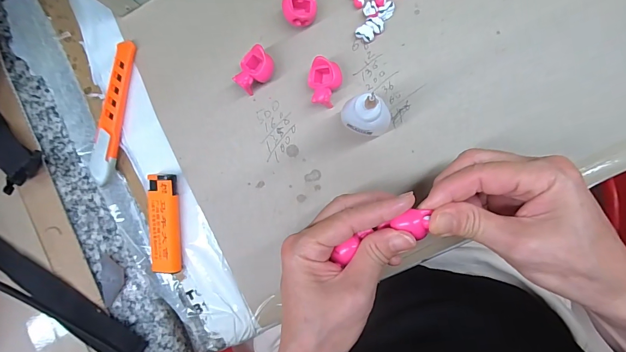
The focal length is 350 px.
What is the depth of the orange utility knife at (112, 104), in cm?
29.1
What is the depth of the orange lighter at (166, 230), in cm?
28.3
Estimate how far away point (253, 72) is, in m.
0.263
